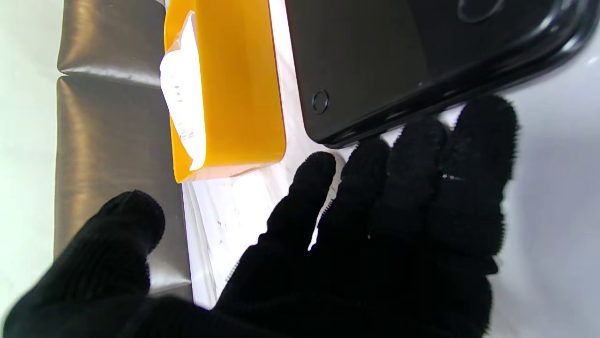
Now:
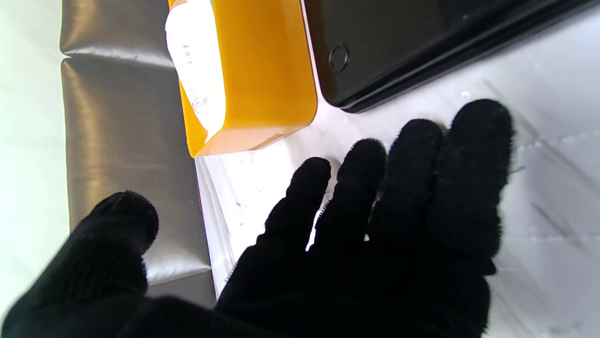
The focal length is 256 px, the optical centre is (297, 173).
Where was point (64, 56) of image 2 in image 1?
[61, 74]
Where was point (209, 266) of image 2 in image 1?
[189, 280]
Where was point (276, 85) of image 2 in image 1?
[251, 130]
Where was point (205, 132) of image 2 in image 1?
[190, 160]
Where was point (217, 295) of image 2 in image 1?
hidden
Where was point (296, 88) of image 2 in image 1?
[268, 132]
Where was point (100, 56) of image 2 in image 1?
[96, 75]
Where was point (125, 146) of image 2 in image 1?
[114, 161]
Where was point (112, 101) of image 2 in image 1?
[104, 118]
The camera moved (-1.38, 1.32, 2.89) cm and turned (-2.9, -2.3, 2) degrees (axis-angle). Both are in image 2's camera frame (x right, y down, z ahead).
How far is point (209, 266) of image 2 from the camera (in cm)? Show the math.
Match in image 1: (189, 280)
Lens distortion: small
Corrected for the turn = (189, 280) rotated by (2.9, 2.3, -2) degrees = (206, 267)
Shift in x = 206 - 209 = -3 px, too small to triangulate
Depth by eye ≈ 46.9 cm
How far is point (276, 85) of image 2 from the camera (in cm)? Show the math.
Match in image 1: (251, 130)
Lens distortion: small
Corrected for the turn = (251, 130) rotated by (2.9, 2.3, -2) degrees = (259, 118)
Shift in y = 118 - 85 = 33 px
Pixels from centre = 118 - 173 = -55 px
Depth = (focal length * move down - pixels from centre * move ahead) / shift = (256 * 1.32 - (-55) * 2.89) / 33 = (337.92 - (-158.95)) / 33 = 496.87 / 33 = 15.1 cm
